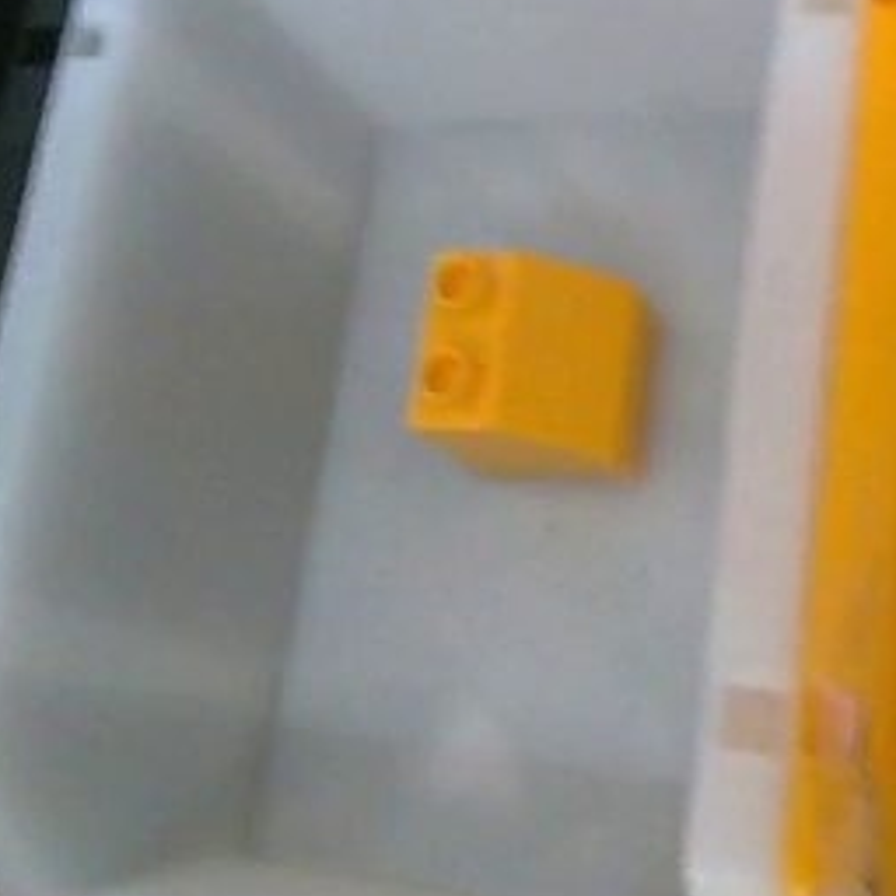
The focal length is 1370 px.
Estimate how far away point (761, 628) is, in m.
0.15
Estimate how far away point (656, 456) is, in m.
0.24
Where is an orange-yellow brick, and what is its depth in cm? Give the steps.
Location: (533, 341)
Edge pixels: (419, 353), (642, 373)
Size in pixels = sqrt((642 - 419)**2 + (373 - 353)**2) = 224 px
True size ~ 3.9 cm
Distance = focal length * true size / size in pixels = 1370 * 3.9 / 224 = 23.9 cm
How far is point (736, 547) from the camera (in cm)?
15.5
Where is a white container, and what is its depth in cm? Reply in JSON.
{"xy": [386, 743], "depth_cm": 24.5}
